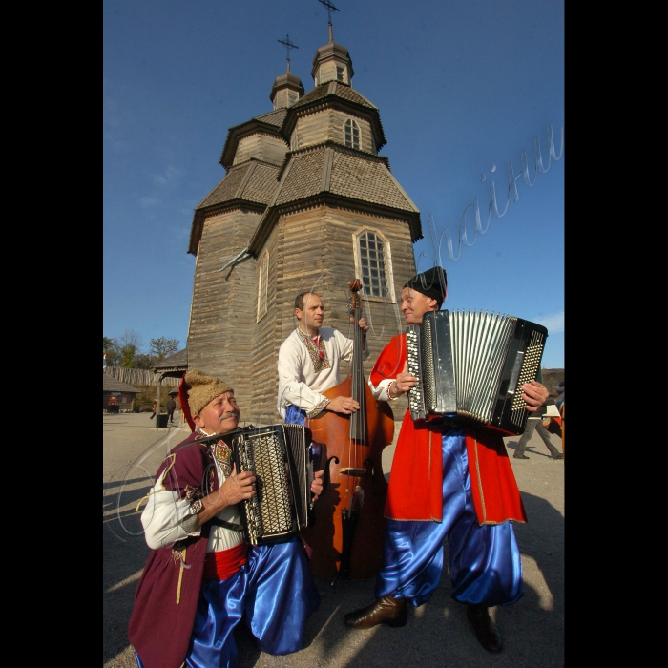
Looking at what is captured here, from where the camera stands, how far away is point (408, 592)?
7.47ft

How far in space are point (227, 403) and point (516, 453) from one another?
7979mm

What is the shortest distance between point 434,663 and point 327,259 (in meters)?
10.6

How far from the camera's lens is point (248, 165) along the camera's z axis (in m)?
19.3

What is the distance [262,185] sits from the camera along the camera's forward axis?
18250 millimetres

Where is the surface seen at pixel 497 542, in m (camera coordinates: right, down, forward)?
(0.97, 1.24, 2.26)

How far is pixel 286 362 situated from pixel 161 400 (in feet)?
103

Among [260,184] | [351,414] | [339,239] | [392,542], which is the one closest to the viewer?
[392,542]

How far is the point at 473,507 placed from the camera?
231cm

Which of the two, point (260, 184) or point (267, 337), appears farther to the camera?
point (260, 184)

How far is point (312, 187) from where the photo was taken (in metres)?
12.6

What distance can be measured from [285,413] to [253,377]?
487 inches

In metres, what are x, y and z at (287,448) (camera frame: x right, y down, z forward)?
(-0.25, 0.63, 2.07)

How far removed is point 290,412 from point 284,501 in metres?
1.18

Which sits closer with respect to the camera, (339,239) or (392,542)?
(392,542)

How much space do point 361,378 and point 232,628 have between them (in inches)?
65.4

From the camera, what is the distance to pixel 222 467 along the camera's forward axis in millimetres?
2053

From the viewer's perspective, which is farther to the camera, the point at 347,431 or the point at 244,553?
the point at 347,431

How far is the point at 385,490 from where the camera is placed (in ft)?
9.58

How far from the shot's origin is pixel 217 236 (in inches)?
686

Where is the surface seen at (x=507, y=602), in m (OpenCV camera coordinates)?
(1.01, 1.57, 2.22)

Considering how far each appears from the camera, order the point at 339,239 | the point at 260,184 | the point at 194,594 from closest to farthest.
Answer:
1. the point at 194,594
2. the point at 339,239
3. the point at 260,184

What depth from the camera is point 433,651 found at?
214 cm
